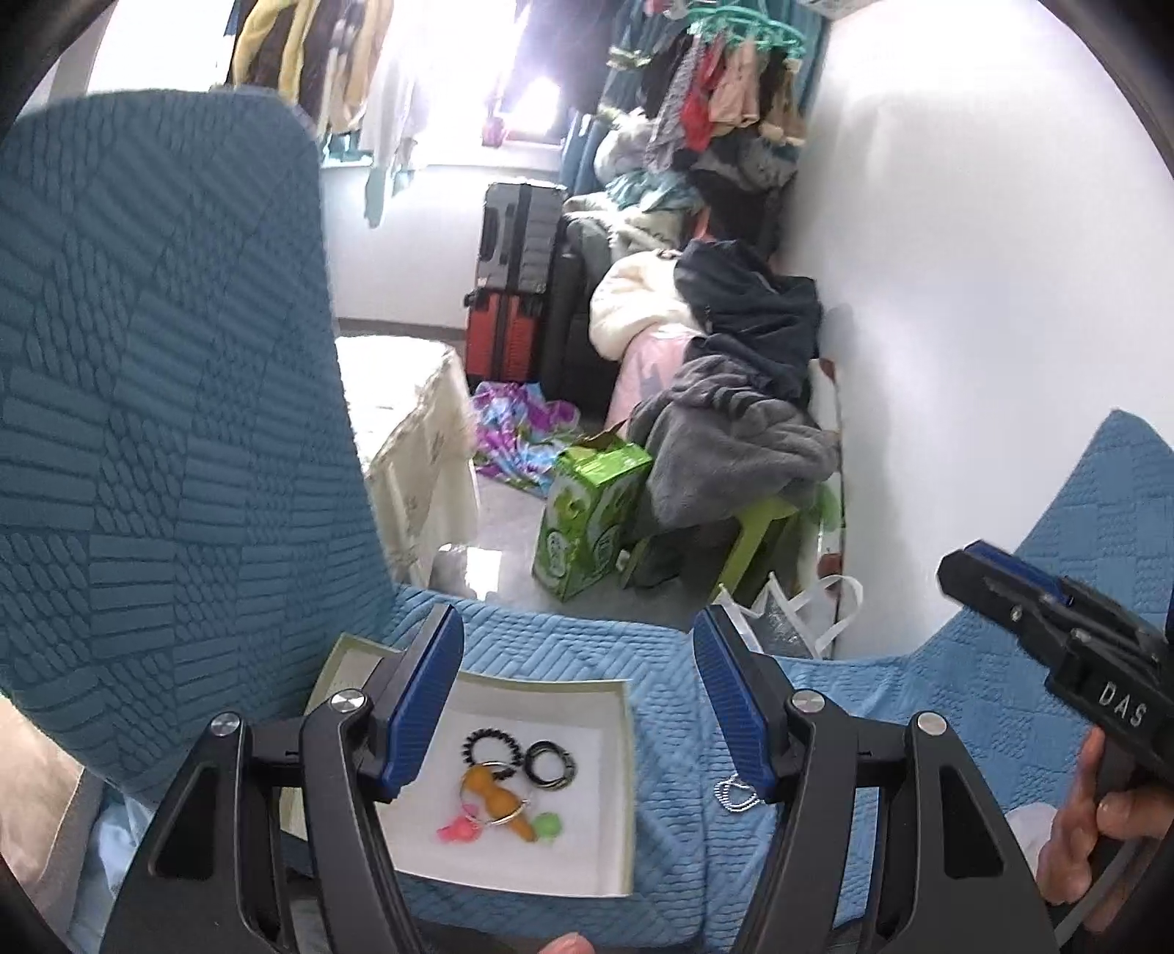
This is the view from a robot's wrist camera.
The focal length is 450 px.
Q1. Compute the depth of the green carton at <601, 475> in camera coordinates.
A) 86.5 cm
B) 58.4 cm
C) 39.4 cm
A1. A

Q2. how long is the green carton at <601, 475> actually, not in the image
A) 39.3 cm
B) 18.9 cm
A2. A

Q3. What's the depth to the white tray at <585, 717>?
A) 6.3 cm
B) 20.9 cm
C) 38.1 cm
D) 11.4 cm
A3. C

